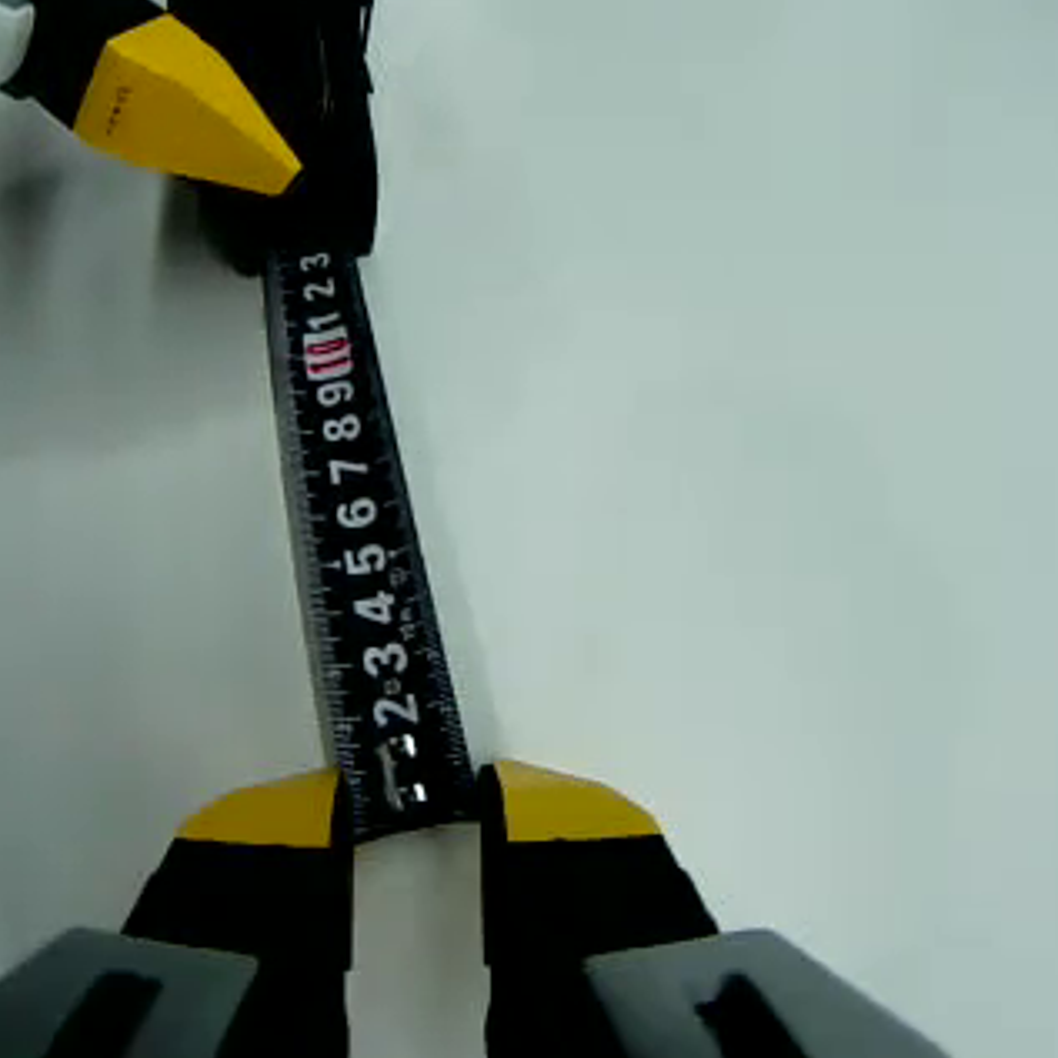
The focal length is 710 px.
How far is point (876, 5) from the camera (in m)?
0.26
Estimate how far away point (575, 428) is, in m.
0.16
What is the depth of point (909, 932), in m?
0.10
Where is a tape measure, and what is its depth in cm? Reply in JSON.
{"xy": [388, 705], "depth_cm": 11.5}
